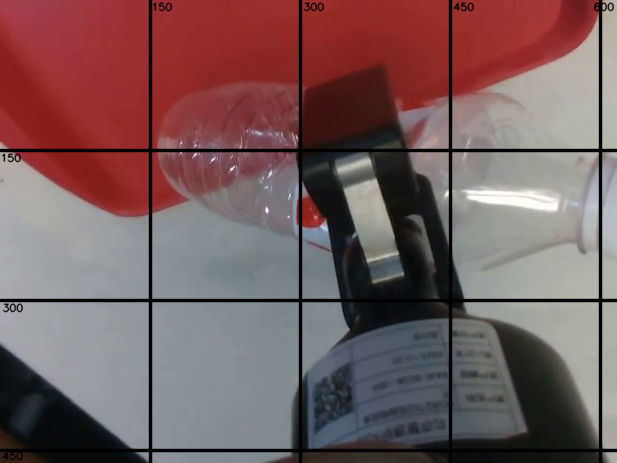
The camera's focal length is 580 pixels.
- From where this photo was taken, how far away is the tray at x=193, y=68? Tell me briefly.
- Around 380 millimeters.
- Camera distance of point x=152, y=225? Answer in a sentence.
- The depth is 473 millimeters.
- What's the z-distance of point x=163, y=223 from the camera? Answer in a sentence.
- The camera is 471 millimeters from point x=163, y=223.
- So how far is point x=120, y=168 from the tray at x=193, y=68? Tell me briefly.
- 103 millimeters or so.
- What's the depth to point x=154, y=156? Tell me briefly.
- Roughly 427 millimeters.
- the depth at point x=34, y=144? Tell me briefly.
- Looks like 396 millimeters.
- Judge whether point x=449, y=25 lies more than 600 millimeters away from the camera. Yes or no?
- no
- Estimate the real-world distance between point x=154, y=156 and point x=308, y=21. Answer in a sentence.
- The distance is about 150 millimeters.
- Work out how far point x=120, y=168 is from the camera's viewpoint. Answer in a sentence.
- I'd say 436 millimeters.
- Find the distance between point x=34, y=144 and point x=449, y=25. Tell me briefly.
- Looks like 279 millimeters.
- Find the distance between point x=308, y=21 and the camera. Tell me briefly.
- Roughly 355 millimeters.
